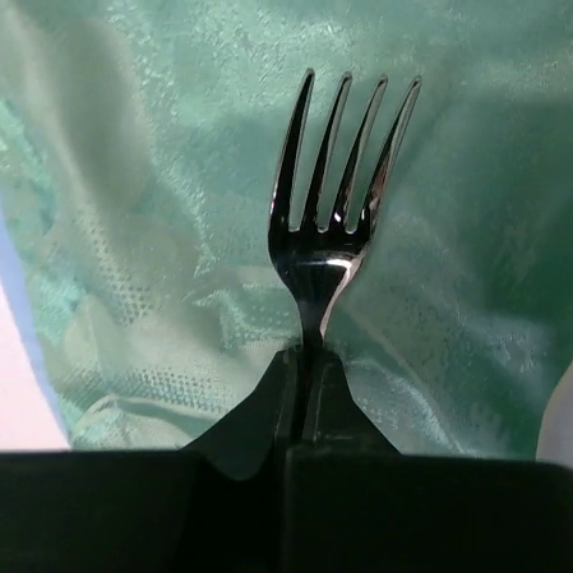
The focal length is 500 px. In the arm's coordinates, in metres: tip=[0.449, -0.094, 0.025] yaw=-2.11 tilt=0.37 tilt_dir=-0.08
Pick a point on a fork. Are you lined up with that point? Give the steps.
Fork: at (317, 260)
Spot straight below the gripper: (311, 353)
Offset right in the picture ≈ 0.005 m
Offset up in the picture ≈ 0.037 m
Picture right, in the arm's axes = (cos(yaw), sin(yaw)) = (cos(-2.11), sin(-2.11)) = (-0.513, -0.858)
Picture up, in the arm's axes = (-sin(yaw), cos(yaw)) = (0.858, -0.513)
Move = offset right × picture right + offset up × picture up = 0.005 × (-0.513, -0.858) + 0.037 × (0.858, -0.513) = (0.029, -0.023) m
New position = tip + move = (0.449, -0.094) + (0.029, -0.023) = (0.478, -0.117) m
Length of the move = √(0.029² + (-0.023)²) = 0.037 m
Lined up (within 0.02 m)? 0.037 ≥ 0.02, so no
